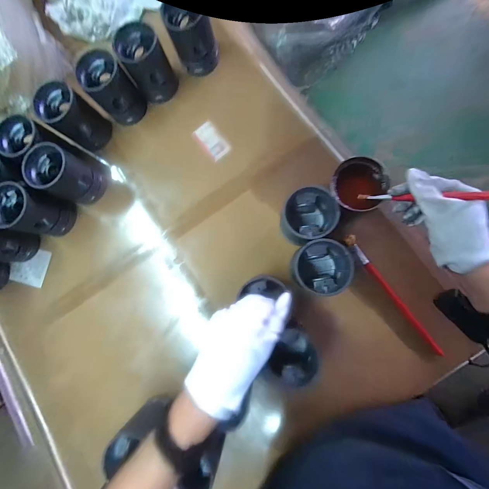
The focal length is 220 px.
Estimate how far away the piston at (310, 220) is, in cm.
40.6
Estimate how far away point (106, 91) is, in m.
0.453
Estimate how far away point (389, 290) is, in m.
0.424
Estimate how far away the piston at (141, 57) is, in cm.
49.5
